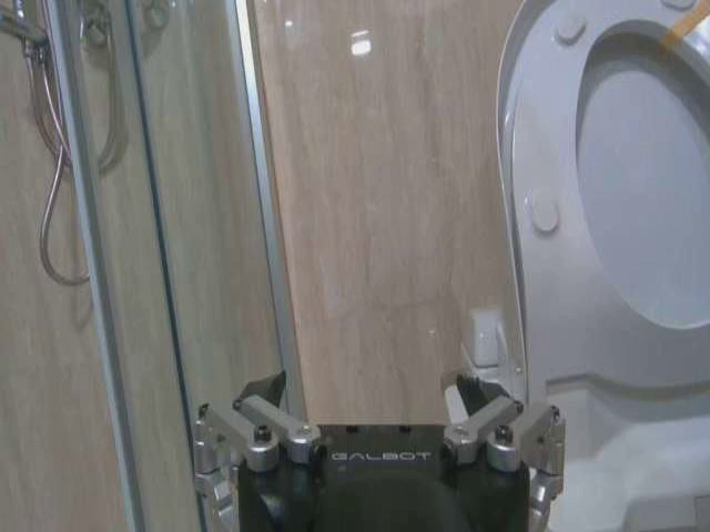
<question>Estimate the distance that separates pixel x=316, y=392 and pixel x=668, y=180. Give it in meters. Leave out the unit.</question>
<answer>0.676</answer>
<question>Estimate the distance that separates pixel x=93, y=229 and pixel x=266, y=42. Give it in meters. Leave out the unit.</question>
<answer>0.562</answer>
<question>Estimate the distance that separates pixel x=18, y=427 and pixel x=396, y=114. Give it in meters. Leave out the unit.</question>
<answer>1.036</answer>
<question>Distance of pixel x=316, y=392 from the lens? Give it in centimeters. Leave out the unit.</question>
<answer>80.8</answer>
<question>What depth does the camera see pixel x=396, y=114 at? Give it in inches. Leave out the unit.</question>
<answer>30.9</answer>
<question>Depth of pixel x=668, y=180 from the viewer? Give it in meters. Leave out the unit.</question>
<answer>0.477</answer>
